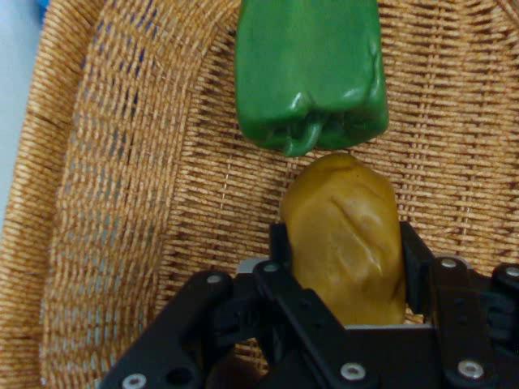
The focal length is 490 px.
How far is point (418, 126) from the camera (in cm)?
23.8
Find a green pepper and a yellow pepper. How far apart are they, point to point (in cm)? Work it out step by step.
Green pepper: pixel (310, 70), depth ≈ 19.1 cm
Yellow pepper: pixel (348, 235), depth ≈ 16.9 cm
Difference in the image plane ≈ 6.3 cm
Depth difference = 19.1 - 16.9 = 2.2 cm
Straight-line distance = √(difference in the image plane² + depth difference²) = √(6.3² + 2.2²) = 6.7 cm
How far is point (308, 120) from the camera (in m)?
0.200
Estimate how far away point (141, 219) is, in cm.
25.1
